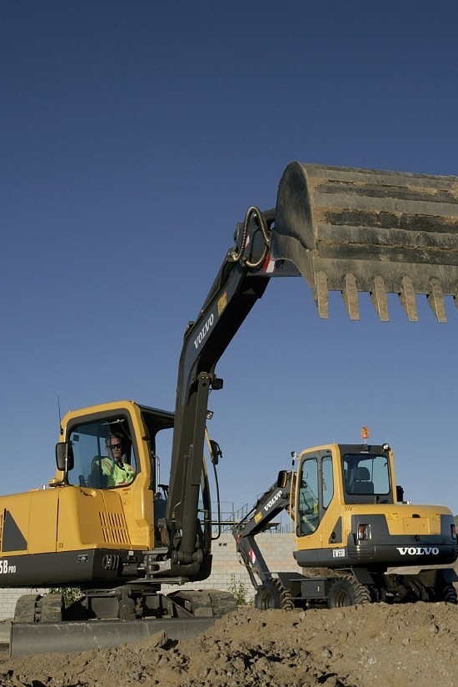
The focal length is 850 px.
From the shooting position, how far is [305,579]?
14.5 m

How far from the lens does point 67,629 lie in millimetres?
9274

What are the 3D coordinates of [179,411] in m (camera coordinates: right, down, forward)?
(-0.59, 0.81, 10.15)

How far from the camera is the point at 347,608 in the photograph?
918cm

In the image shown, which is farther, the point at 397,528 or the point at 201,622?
the point at 397,528

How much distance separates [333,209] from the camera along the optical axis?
266 inches

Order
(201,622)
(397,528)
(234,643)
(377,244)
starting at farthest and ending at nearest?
(397,528)
(201,622)
(234,643)
(377,244)

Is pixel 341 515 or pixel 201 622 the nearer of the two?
pixel 201 622

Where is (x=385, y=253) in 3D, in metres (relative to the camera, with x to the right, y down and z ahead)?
(1.24, -0.71, 6.74)

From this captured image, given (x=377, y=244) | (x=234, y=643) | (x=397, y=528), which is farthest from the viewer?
(x=397, y=528)

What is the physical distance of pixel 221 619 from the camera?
9.45 meters

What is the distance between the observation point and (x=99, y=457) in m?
10.5

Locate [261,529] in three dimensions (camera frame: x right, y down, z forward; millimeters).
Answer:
(630, 3654, 16777)

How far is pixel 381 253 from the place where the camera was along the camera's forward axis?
22.1 ft

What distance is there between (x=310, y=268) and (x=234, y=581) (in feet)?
81.7

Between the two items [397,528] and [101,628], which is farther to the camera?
[397,528]

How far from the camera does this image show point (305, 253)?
6.85 metres

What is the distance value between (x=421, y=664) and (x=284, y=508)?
907 cm

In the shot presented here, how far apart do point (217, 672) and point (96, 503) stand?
11.4ft

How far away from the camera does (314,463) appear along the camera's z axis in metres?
14.5

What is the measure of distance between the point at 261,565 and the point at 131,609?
22.1 ft

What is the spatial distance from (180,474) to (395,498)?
5.46m

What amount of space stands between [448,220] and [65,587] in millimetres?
6367
